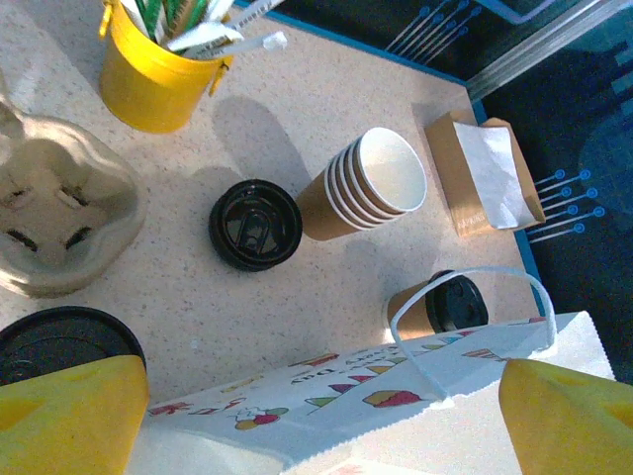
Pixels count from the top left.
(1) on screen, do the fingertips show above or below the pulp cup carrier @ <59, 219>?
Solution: below
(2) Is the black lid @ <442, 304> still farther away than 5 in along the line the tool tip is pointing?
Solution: yep
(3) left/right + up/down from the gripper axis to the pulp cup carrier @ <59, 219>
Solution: left: 7.6 in, down: 1.7 in
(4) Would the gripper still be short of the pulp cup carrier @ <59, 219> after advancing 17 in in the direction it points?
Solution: nope
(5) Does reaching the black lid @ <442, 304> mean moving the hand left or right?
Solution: right
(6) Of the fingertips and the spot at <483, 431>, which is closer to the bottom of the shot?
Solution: the spot at <483, 431>
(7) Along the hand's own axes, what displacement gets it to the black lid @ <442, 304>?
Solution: right: 5.1 in, down: 7.1 in, forward: 10.6 in
